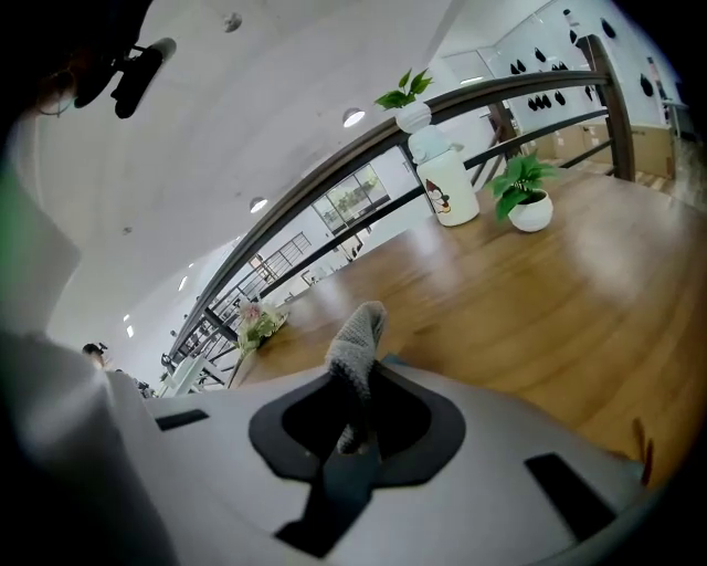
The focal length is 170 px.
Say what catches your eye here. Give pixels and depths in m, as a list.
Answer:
- grey cloth (356, 333): 0.104 m

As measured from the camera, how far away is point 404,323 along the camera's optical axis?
187 millimetres

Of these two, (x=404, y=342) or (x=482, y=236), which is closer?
(x=404, y=342)

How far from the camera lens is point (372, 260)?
38.4 centimetres

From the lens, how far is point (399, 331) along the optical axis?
0.182 meters

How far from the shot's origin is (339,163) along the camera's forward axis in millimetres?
436

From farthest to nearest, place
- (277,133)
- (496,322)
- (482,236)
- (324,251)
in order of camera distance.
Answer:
1. (277,133)
2. (324,251)
3. (482,236)
4. (496,322)

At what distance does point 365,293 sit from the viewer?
0.954ft

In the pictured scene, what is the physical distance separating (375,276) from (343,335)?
0.219 metres

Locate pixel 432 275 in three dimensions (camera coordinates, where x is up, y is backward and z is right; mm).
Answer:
(5, -220, 103)

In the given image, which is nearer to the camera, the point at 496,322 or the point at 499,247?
the point at 496,322

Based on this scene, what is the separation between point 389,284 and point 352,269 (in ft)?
0.541

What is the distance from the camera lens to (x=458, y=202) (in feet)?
0.811

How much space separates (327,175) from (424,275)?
16.79 inches

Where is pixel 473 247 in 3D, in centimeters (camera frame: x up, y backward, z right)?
(4.7, -21.0, 16.5)

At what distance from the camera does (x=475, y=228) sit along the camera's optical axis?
9.33 inches

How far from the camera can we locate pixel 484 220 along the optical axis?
237 mm

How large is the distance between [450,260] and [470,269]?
0.129 ft
